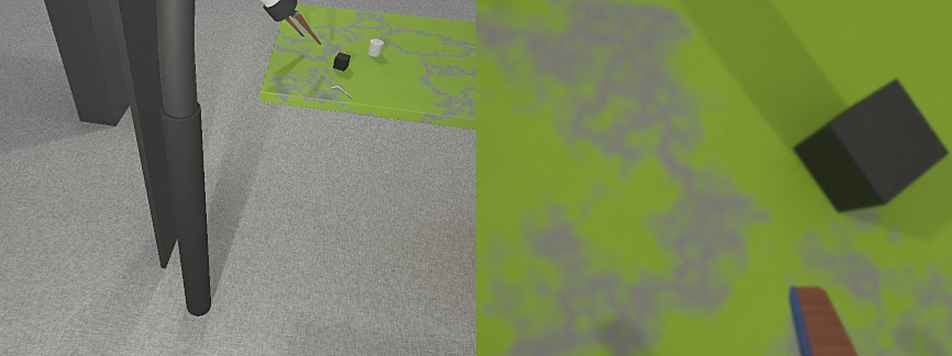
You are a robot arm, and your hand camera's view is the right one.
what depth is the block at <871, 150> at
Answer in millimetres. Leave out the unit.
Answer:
143
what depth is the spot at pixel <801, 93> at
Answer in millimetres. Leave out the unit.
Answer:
175
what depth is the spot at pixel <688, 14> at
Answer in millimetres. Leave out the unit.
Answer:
170
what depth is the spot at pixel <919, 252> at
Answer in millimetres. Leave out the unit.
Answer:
176
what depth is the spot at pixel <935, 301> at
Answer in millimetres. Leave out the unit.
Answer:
173
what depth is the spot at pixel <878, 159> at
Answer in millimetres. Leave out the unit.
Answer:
143
